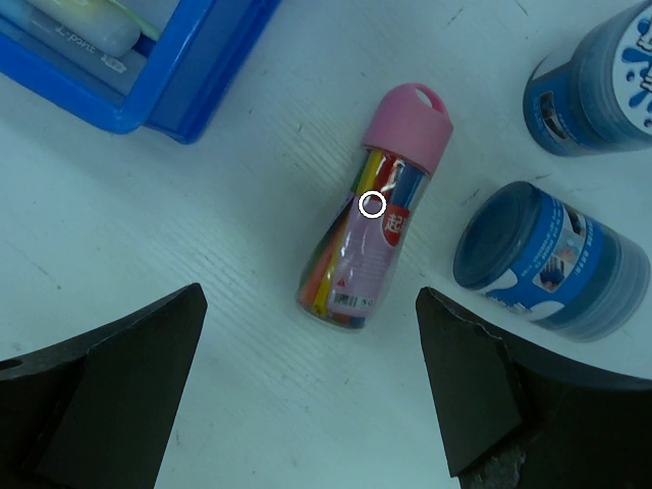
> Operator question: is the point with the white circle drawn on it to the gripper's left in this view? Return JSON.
{"answer": false}
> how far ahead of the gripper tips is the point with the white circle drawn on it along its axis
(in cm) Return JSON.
{"answer_cm": 6.4}
